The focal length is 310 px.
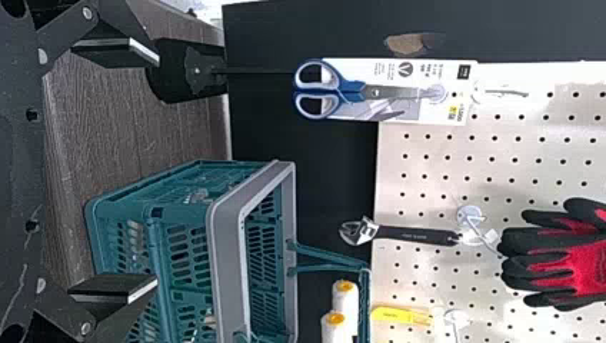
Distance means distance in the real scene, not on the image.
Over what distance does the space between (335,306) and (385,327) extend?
9.9 cm

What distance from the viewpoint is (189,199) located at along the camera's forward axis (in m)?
0.302

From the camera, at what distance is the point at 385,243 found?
0.484 m

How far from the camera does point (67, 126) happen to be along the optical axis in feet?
0.865

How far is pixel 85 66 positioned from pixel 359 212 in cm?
42.0

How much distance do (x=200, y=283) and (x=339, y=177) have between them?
299 mm

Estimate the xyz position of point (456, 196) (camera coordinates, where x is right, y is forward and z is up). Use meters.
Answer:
(0.222, 0.446, -0.038)

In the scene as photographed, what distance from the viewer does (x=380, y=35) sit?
472 mm

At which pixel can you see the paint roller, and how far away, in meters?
(343, 299), 0.484 meters

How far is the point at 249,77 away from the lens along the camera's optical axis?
0.528m

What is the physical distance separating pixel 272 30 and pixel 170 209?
1.191 ft

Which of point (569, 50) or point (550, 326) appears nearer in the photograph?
point (569, 50)

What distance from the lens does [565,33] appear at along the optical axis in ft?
1.385

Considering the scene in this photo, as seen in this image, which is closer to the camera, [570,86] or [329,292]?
[570,86]

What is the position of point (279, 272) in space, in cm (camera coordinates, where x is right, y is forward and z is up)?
(-3.7, 47.6, -15.7)

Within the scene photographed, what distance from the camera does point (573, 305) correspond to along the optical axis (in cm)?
35.8

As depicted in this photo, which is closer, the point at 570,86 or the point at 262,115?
the point at 570,86

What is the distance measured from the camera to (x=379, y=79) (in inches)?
14.72
